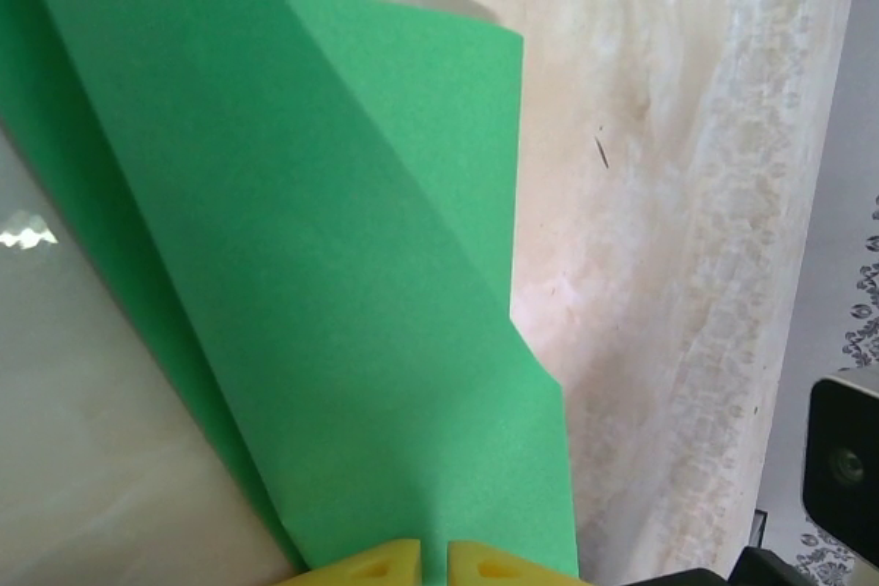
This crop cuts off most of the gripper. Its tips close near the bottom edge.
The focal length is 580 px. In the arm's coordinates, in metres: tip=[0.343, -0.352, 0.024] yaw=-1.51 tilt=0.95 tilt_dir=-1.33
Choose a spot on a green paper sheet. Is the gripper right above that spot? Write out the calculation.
Green paper sheet: at (314, 153)
Where the gripper would land: (431, 565)
Offset right in the picture ≈ -0.017 m
Offset up in the picture ≈ 0.063 m
Picture right, in the arm's axes = (cos(yaw), sin(yaw)) = (cos(-1.51), sin(-1.51)) = (0.061, -0.998)
Picture up, in the arm's axes = (-sin(yaw), cos(yaw)) = (0.998, 0.061)
Move = offset right × picture right + offset up × picture up = -0.017 × (0.061, -0.998) + 0.063 × (0.998, 0.061) = (0.062, 0.021) m
New position = tip + move = (0.343, -0.352) + (0.062, 0.021) = (0.405, -0.331) m
Distance to move = √(0.062² + 0.021²) = 0.065 m
Lined up (within 0.02 m)? 0.065 ≥ 0.02, so no
